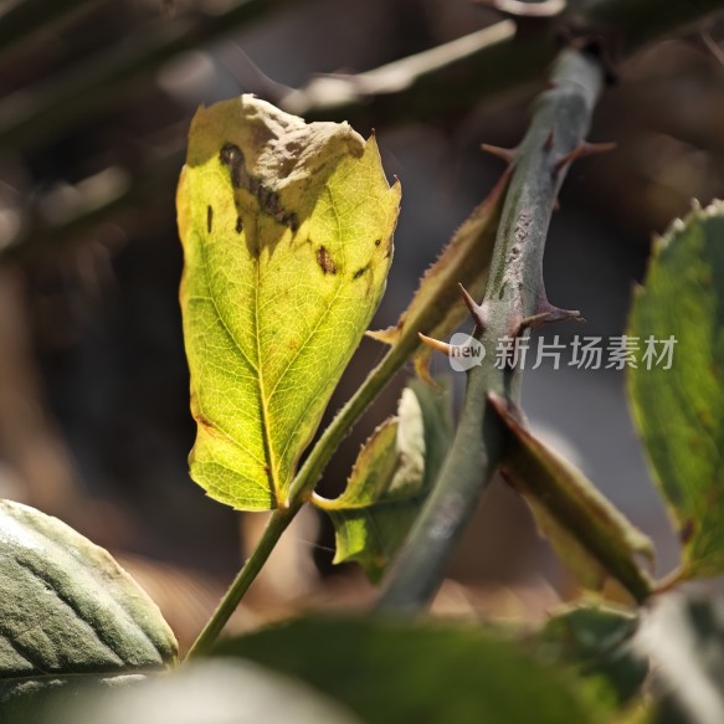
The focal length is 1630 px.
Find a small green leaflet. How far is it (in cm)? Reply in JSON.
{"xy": [273, 286], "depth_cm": 11.6}
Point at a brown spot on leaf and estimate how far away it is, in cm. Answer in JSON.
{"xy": [256, 186], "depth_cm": 11.6}
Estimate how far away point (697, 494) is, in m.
0.131
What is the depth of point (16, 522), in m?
0.111
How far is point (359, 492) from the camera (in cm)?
12.7
